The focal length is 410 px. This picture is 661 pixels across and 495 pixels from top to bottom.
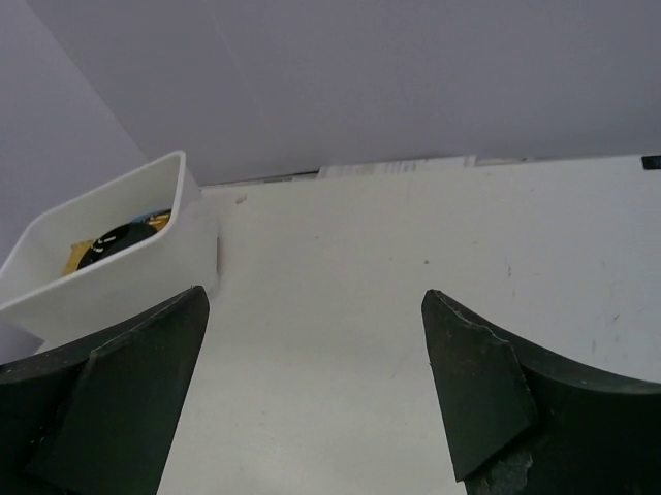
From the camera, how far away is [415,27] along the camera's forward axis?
60.0 centimetres

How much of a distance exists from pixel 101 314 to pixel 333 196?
44.8 cm

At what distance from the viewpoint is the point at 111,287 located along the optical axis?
2.019 ft

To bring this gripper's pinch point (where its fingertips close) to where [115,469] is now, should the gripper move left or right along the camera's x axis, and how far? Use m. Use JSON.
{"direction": "left", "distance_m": 0.041}

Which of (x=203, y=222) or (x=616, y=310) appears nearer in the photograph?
(x=616, y=310)

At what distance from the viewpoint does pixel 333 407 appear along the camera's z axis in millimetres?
480

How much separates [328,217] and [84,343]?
65.3 centimetres

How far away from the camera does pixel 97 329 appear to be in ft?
2.230

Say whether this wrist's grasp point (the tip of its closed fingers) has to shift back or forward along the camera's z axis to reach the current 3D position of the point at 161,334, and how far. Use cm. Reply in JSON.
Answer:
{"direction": "back", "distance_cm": 3.9}

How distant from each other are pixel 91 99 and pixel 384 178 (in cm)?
68.3

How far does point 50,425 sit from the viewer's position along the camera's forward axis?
6.7 cm

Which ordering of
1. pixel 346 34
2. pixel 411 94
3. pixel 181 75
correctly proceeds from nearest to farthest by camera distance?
pixel 346 34 → pixel 411 94 → pixel 181 75

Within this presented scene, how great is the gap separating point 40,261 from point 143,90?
411 millimetres

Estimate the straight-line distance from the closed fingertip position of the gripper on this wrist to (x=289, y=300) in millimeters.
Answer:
484

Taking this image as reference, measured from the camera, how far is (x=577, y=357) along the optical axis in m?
0.421

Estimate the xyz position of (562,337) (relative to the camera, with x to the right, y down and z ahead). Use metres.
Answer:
(0.254, 0.092, 0.440)

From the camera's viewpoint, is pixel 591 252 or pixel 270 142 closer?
pixel 591 252

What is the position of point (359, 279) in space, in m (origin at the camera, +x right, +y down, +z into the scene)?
(0.043, 0.039, 0.606)

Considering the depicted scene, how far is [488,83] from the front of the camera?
2.056ft

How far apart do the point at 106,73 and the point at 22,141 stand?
0.731 feet

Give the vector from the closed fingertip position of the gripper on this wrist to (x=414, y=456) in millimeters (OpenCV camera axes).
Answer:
(92, 191, 262)

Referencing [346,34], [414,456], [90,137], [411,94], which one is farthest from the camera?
[90,137]

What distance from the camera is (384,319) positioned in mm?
541

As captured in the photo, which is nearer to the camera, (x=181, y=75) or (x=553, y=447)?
(x=553, y=447)

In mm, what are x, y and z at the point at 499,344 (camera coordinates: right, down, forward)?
(39, 21, 93)

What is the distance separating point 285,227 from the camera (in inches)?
30.03

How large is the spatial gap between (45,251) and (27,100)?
301 mm
